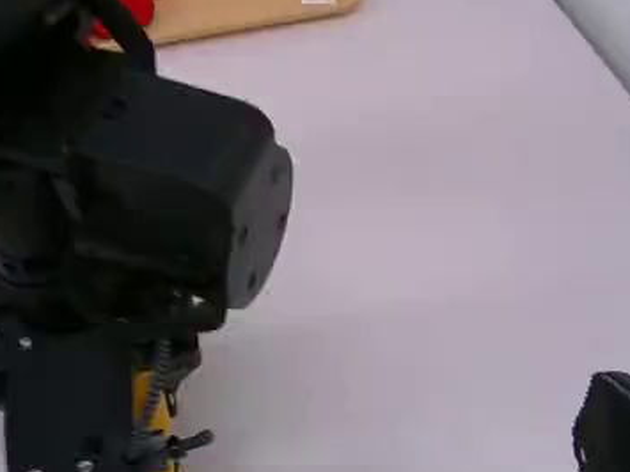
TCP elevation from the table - 31.6cm
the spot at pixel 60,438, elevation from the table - 13.6cm
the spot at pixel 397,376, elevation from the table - 0.0cm
